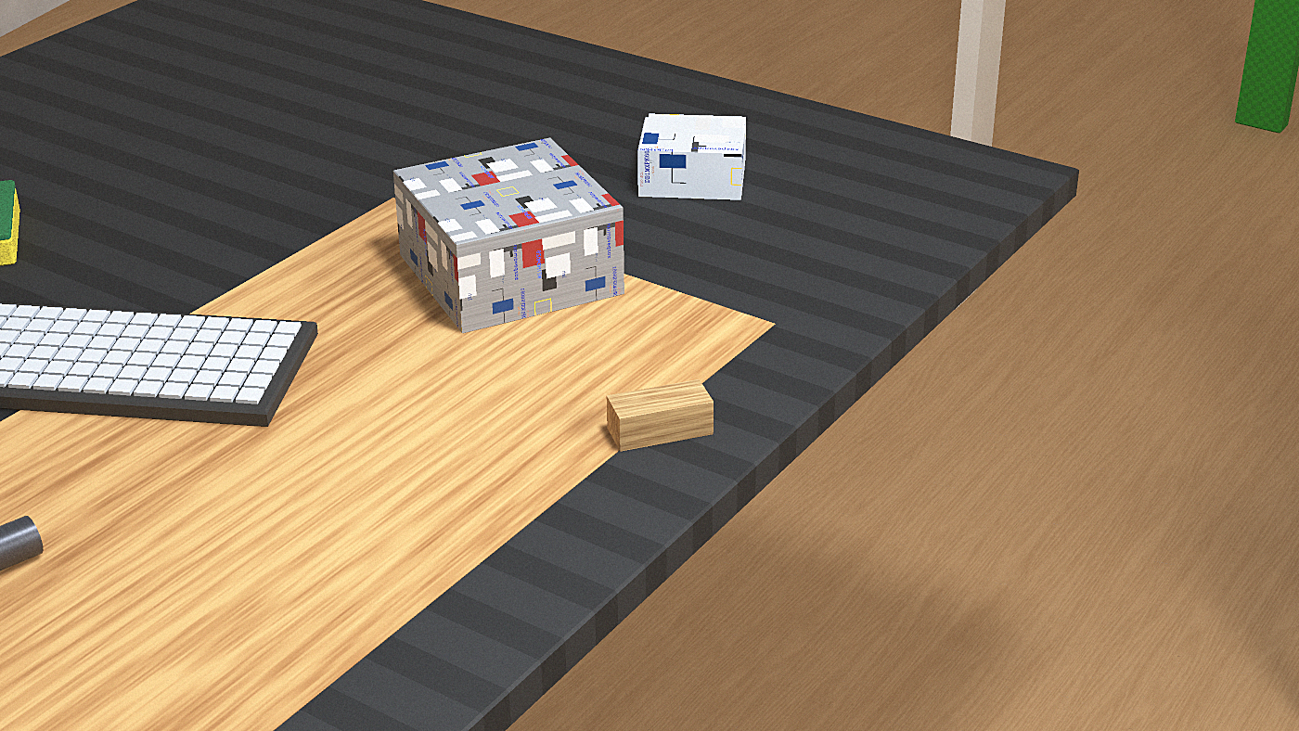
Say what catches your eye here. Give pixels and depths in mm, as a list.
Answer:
- box (692, 157): 1665 mm

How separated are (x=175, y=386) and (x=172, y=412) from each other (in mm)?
23

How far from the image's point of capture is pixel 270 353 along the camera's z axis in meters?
1.436

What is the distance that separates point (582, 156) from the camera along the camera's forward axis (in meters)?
1.761

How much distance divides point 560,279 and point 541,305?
0.026 m

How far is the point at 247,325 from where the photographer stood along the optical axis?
4.828ft

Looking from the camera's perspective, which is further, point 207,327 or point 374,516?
point 207,327

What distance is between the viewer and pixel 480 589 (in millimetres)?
1223

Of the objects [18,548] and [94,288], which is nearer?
[18,548]

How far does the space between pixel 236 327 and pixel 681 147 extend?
42.8 centimetres

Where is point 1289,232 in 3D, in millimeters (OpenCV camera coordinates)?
(1152, -240, 3474)

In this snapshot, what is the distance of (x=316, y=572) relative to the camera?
123.8cm

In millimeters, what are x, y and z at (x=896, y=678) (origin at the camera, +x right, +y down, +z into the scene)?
(314, 398, 2453)

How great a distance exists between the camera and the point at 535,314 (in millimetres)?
1513

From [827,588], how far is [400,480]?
136.7cm

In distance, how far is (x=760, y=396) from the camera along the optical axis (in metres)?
1.414

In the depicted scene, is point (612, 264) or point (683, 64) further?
point (683, 64)

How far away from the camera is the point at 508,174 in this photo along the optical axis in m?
1.550
